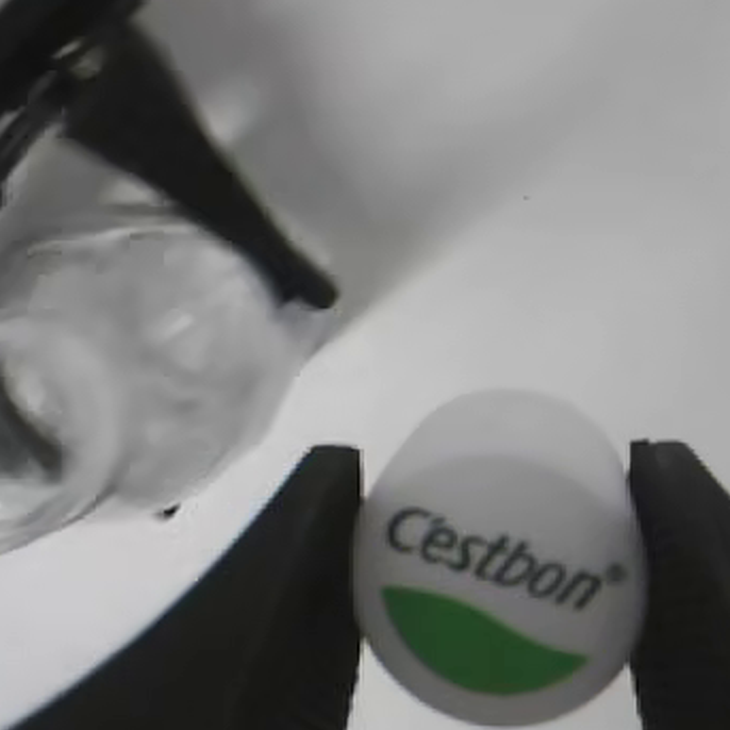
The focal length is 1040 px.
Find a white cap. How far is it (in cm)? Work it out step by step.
Position in the image: (501, 558)
Edge pixels: (354, 558), (643, 558)
Span in the image = 643 − 354 = 289 px
Physical span ≈ 2.9 cm
Distance = focal length × physical span ÷ span in the image = 1040 × 2.9 ÷ 289 = 10.4 cm
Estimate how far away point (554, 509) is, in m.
0.105
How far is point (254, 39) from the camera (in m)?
0.305
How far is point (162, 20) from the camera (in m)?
0.303
